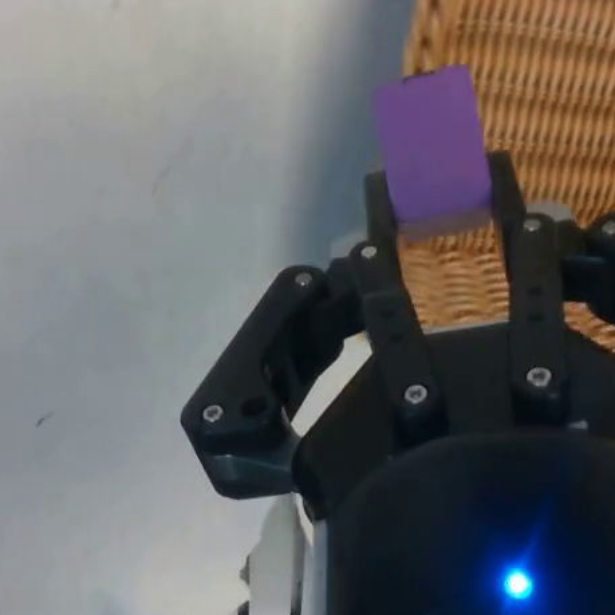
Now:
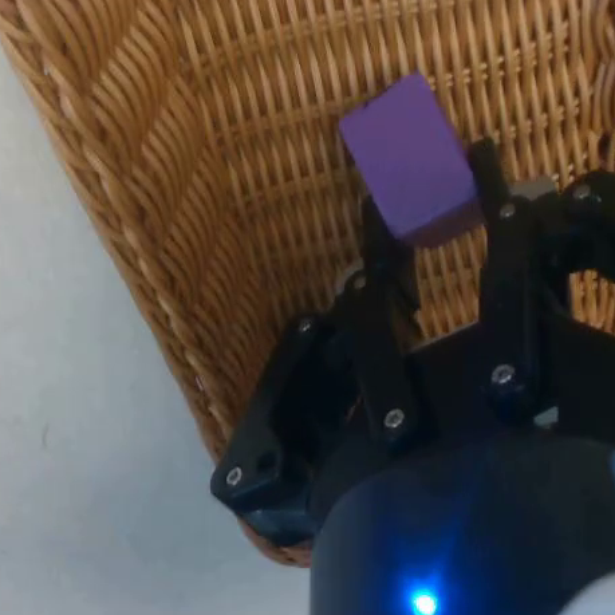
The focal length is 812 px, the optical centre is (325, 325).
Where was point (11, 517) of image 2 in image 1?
[80, 257]
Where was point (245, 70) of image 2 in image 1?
out of view
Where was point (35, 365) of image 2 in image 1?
[193, 114]
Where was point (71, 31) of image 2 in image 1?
out of view
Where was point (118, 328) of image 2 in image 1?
[280, 107]
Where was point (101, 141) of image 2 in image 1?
out of view
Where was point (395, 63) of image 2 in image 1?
out of view
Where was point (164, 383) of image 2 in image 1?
[286, 173]
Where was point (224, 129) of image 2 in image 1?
out of view
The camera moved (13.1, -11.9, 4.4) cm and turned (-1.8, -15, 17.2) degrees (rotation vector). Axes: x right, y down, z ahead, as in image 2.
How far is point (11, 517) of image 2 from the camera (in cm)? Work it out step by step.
In image 1: (80, 257)
Lens distortion: small
Without the rotation = (80, 257) rotated by (1.8, 15, -17.2) degrees = (284, 277)
Parallax in x = 284 - 11 = 273 px
Pixels from centre = 284 - 325 = -41 px
Depth = (focal length × move right - pixels from centre × move ahead) / parallax = (812 × 13.1 - (-41) × 4.4) / 273 = (10637.2 - (-180.4)) / 273 = 10817.6 / 273 = 39.6 cm
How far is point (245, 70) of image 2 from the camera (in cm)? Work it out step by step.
In image 1: out of view, so can't triangulate
Estimated depth ≈ 25.9 cm
